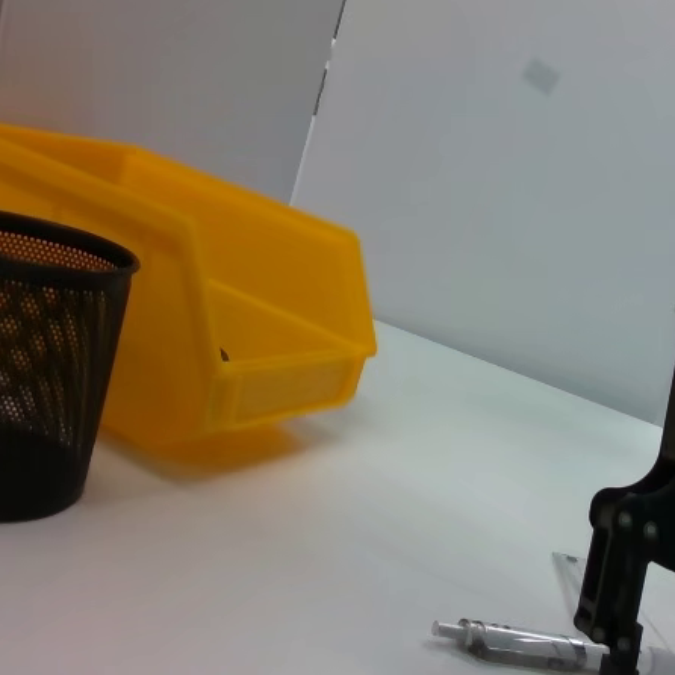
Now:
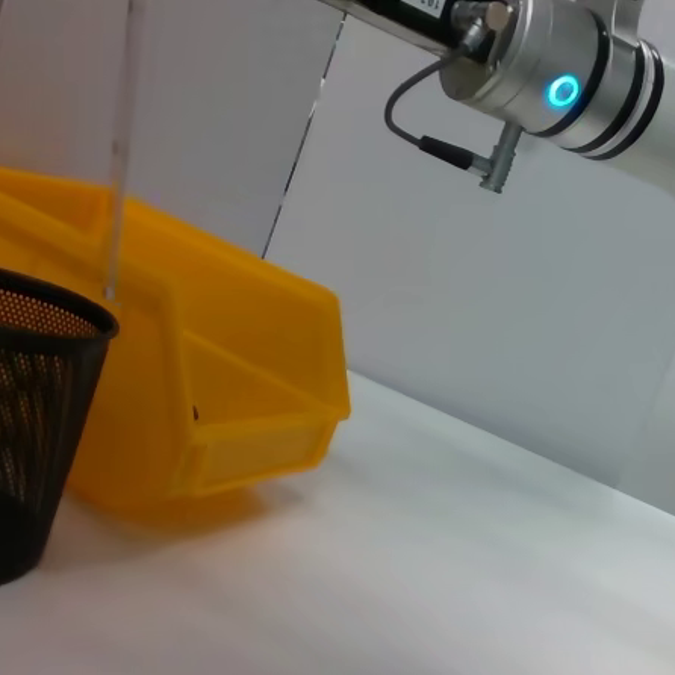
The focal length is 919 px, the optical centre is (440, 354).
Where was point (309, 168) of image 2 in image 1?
[328, 121]
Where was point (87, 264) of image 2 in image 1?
[107, 209]
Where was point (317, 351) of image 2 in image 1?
[340, 291]
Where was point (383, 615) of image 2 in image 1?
[418, 539]
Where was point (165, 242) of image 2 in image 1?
[186, 194]
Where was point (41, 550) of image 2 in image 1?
[82, 483]
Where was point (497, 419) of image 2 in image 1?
[529, 362]
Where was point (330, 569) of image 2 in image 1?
[365, 500]
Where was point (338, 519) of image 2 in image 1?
[371, 455]
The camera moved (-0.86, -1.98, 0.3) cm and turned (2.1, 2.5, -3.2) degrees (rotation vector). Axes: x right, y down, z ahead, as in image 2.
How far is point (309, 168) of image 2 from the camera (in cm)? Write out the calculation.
In image 1: (328, 121)
Lens distortion: small
Corrected for the turn = (328, 121) rotated by (-2.1, -2.5, 3.2) degrees = (300, 148)
Disparity in y = 148 - 168 = -20 px
Pixels from centre = 148 - 354 = -206 px
Depth = (focal length * move down - pixels from centre * move ahead) / disparity = (919 * (-1.98) - (-206) * 0.3) / (-20) = (-1819.62 - (-61.8)) / (-20) = -1757.82 / (-20) = 87.9 cm
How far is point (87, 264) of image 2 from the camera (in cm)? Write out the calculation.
In image 1: (107, 209)
Lens distortion: small
Corrected for the turn = (107, 209) rotated by (-2.1, -2.5, 3.2) degrees = (71, 222)
Disparity in y = 222 - 264 = -42 px
Pixels from centre = 222 - 354 = -132 px
Depth = (focal length * move down - pixels from centre * move ahead) / disparity = (919 * (-1.98) - (-132) * 0.3) / (-42) = (-1819.62 - (-39.6)) / (-42) = -1780.02 / (-42) = 42.4 cm
